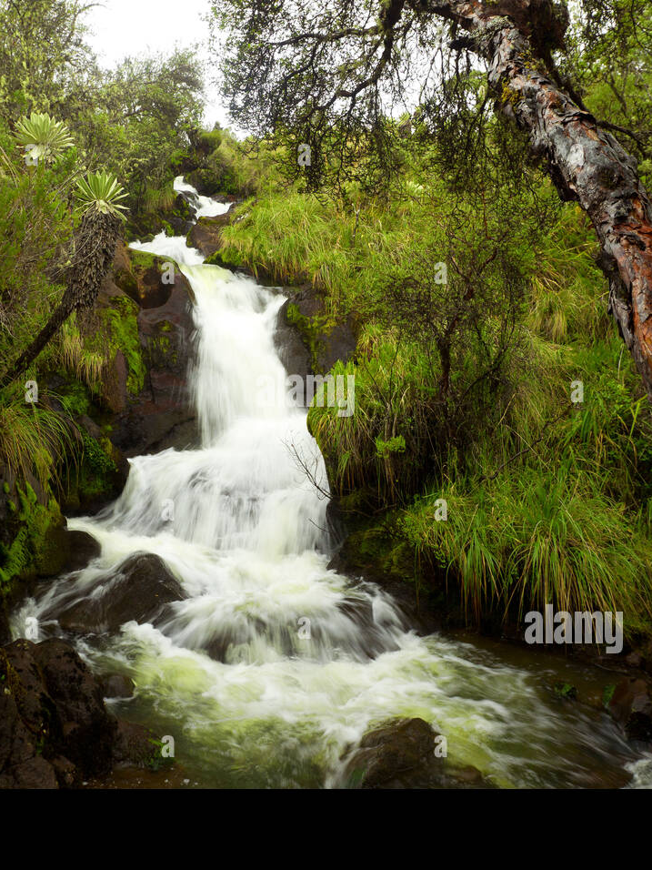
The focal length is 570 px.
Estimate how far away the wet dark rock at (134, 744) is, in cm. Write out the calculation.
Opposite edges: (114, 745), (160, 745)
True span: about 28.9 cm
Span in the image = 160 - 114 = 46 px
Distance = focal length * true span / span in the image = 570 * 28.9 / 46 = 358.1 cm
